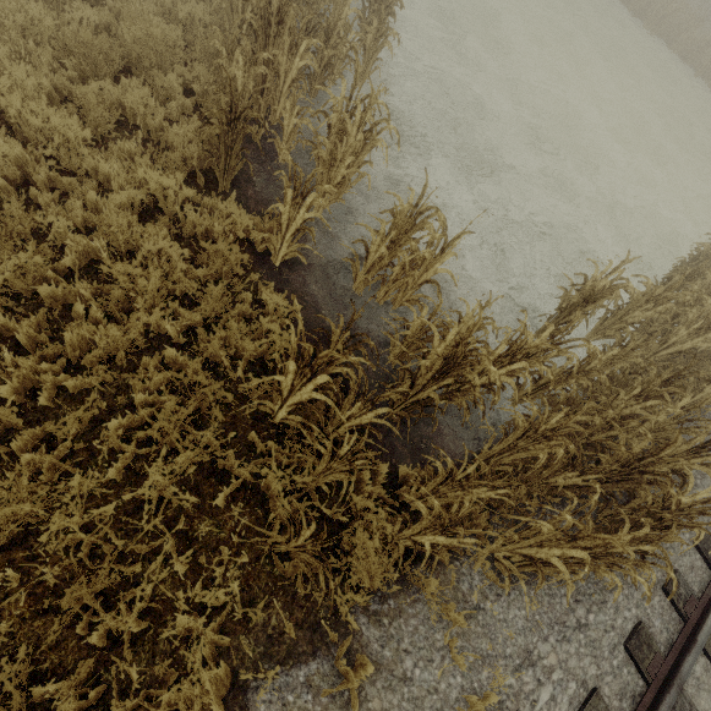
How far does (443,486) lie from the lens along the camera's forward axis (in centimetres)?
404

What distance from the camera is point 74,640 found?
3.21 metres

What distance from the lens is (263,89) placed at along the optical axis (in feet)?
21.2

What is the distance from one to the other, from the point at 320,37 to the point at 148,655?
29.3 ft

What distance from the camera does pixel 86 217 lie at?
186 inches

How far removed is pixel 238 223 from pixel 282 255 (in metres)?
0.67

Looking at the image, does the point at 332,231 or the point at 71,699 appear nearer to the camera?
the point at 71,699

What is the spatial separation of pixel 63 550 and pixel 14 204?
3.47 metres

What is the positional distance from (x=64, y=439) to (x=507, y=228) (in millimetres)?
8477

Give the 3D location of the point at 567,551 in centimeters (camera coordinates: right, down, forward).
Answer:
(187, 172, 337)

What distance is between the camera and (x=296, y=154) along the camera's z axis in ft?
22.5

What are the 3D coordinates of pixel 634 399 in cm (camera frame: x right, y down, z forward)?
(397, 63, 544)

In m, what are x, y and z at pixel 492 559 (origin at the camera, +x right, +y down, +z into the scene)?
(1.52, 2.26, 4.25)

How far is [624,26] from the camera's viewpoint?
22.9 metres

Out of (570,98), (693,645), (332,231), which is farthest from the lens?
(570,98)

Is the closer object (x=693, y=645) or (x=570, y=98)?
(x=693, y=645)

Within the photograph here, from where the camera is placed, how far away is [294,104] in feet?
18.8

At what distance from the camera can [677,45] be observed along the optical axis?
2335 cm

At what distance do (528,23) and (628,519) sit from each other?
65.9ft

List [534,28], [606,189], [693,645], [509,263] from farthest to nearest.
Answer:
[534,28] → [606,189] → [509,263] → [693,645]

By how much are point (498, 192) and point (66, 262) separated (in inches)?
333

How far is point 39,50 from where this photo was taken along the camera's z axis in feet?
17.7

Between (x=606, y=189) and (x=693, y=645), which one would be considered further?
(x=606, y=189)
